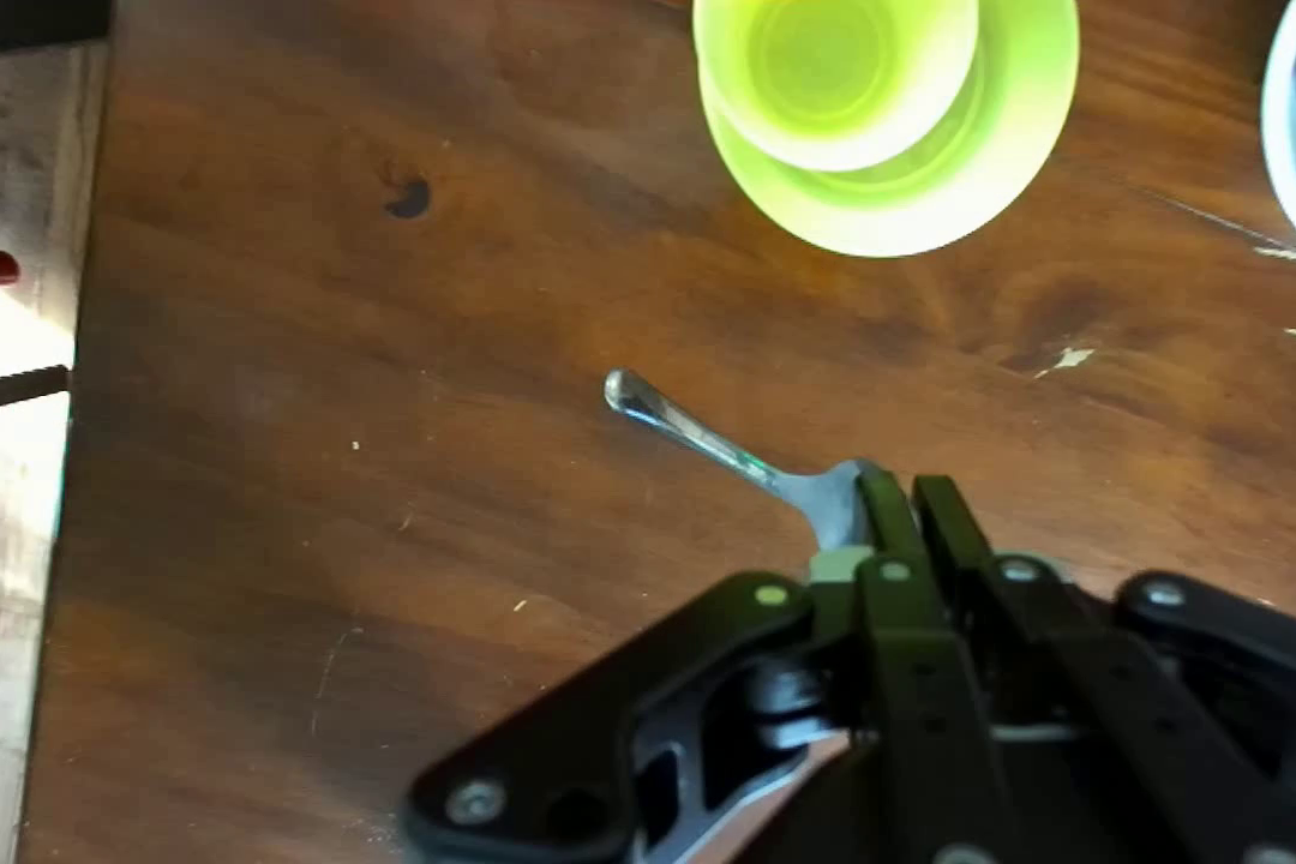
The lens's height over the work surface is 13.8 inches.
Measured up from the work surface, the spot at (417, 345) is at 0.0 inches.
